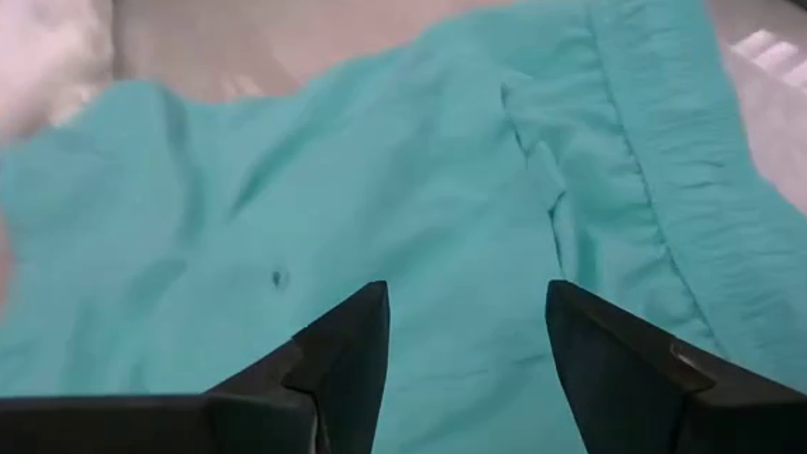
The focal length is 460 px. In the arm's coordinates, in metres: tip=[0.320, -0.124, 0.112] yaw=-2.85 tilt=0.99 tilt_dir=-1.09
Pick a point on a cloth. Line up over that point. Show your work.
Cloth: pixel (435, 220)
Going straight down, the gripper lands at: (519, 409)
Error right in the image ≈ -0.034 m
Error up in the image ≈ 0.097 m
Image right, in the arm's axes = (cos(yaw), sin(yaw)) = (cos(-2.85), sin(-2.85)) = (-0.958, -0.287)
Image up, in the arm's axes = (-sin(yaw), cos(yaw)) = (0.287, -0.958)
Move = error right × image right + error up × image up = -0.034 × (-0.958, -0.287) + 0.097 × (0.287, -0.958) = (0.060, -0.083) m
Goal = tip + move = (0.320, -0.124) + (0.060, -0.083) = (0.380, -0.207) m
Length of the move = √(0.060² + (-0.083)²) = 0.102 m
Lined up before moving (within 0.02 m)? 0.102 ≥ 0.02, so no
